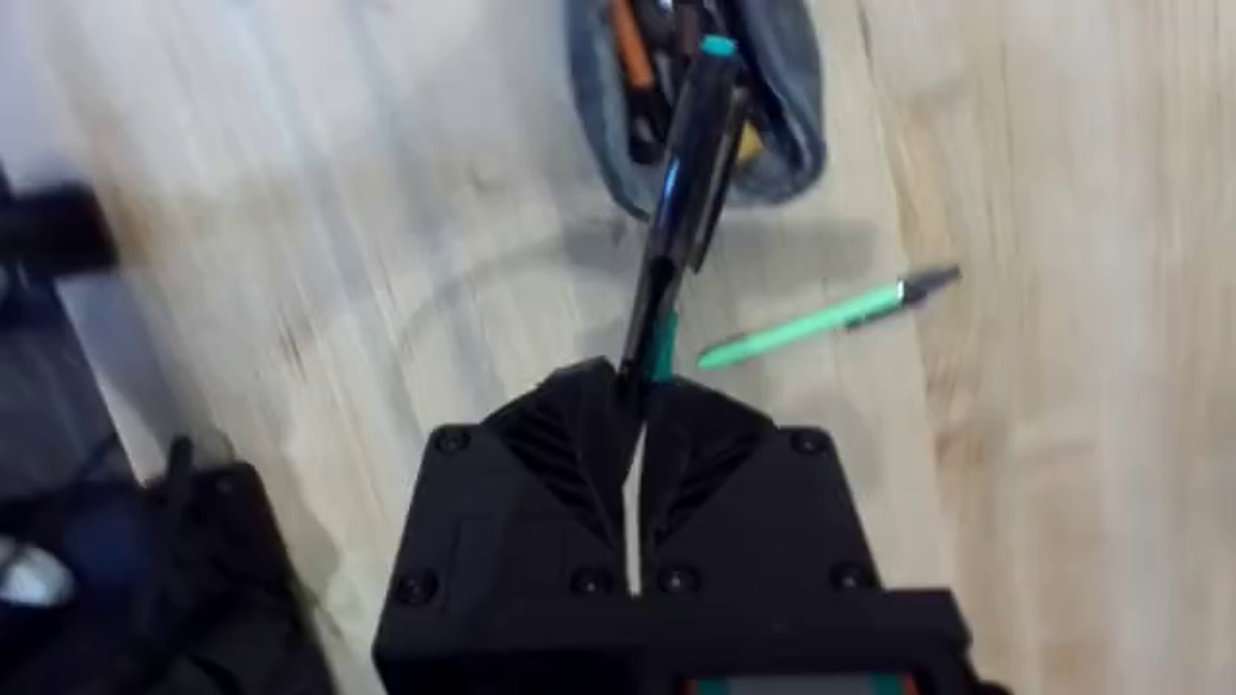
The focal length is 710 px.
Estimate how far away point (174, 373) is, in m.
0.393
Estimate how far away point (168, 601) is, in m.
0.375
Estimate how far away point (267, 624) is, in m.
0.400
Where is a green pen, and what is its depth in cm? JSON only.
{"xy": [898, 296], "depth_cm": 37.5}
